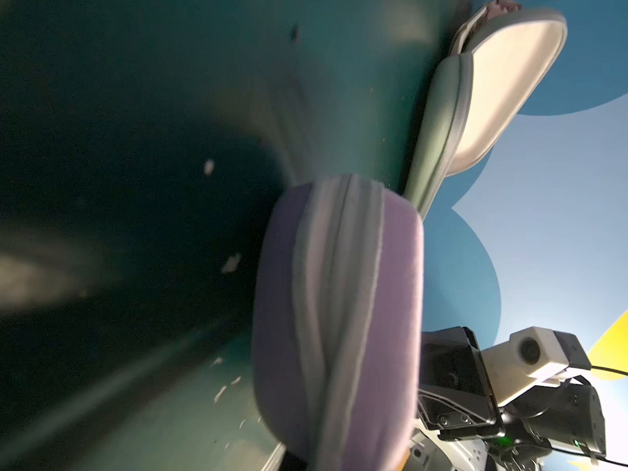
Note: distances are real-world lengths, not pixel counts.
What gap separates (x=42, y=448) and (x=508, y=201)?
27.85 inches

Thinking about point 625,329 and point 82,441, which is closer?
point 82,441

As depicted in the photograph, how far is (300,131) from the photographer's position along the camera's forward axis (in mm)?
74

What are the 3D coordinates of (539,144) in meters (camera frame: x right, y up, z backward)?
(0.459, 0.172, -0.517)

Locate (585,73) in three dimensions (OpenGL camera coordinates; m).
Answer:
(0.498, 0.279, -0.471)

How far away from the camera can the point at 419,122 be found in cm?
21.1

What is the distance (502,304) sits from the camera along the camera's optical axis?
600 mm

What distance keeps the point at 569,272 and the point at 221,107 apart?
753 millimetres

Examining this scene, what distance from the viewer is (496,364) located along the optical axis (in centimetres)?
24.2

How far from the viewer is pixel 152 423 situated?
0.245 ft

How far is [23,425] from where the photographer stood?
0.04 meters

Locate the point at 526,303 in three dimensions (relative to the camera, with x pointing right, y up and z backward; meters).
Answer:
(0.501, -0.149, -0.576)

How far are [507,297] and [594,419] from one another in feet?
1.40

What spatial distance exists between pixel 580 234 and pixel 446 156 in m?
0.57

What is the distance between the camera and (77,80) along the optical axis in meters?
0.04

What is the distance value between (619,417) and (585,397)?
608mm

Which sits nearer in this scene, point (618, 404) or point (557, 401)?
point (557, 401)

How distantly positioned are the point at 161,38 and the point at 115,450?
0.09 m

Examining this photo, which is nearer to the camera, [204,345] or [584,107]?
[204,345]

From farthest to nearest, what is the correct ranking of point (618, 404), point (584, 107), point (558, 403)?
point (618, 404)
point (584, 107)
point (558, 403)

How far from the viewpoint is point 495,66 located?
8.20 inches

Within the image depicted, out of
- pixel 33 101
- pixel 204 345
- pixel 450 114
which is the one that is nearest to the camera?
pixel 33 101

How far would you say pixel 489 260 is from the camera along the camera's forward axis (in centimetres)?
59.7
